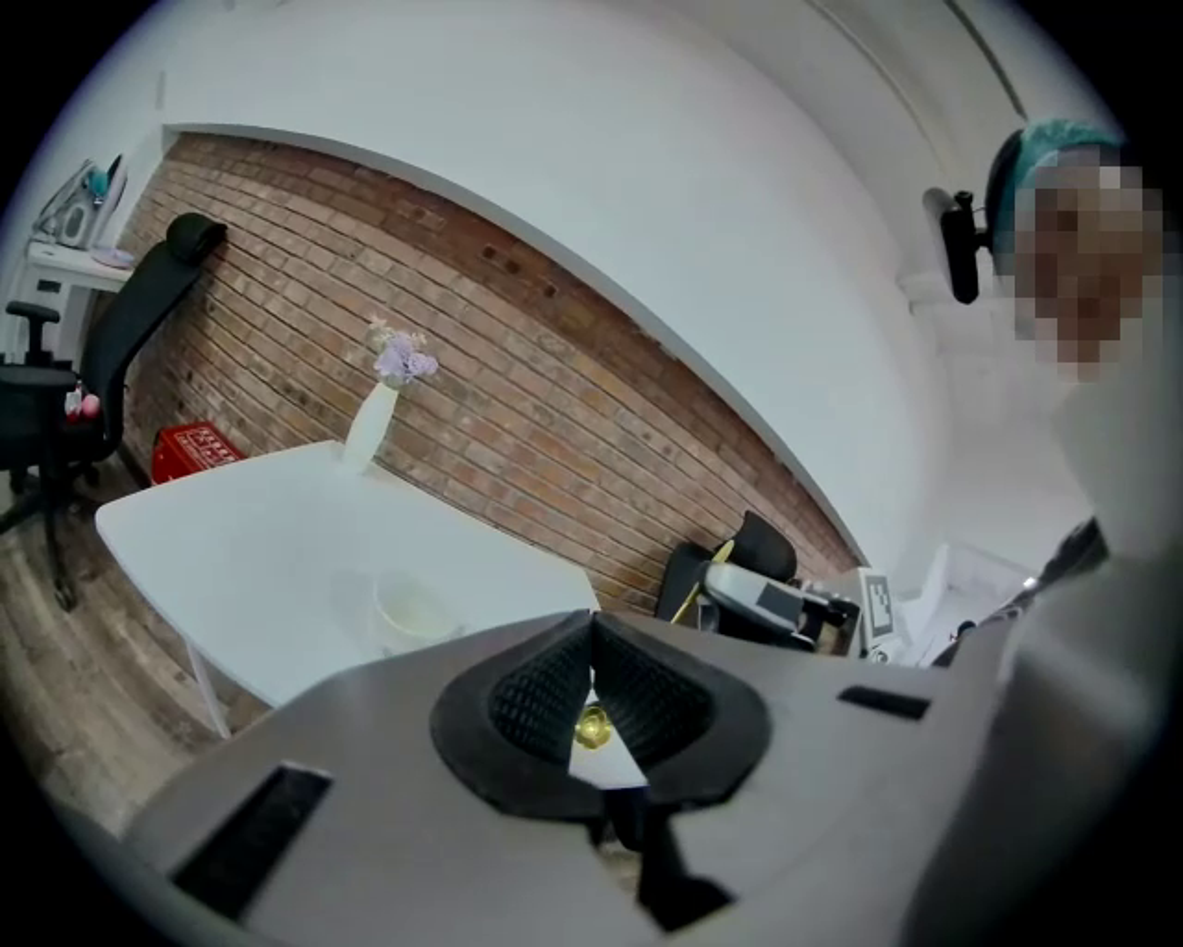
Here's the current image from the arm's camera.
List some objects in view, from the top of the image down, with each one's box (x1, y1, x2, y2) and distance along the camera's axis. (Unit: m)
1. purple flower: [375, 331, 438, 388], 0.468 m
2. white vase: [342, 381, 399, 474], 0.512 m
3. black chair: [654, 510, 797, 644], 0.807 m

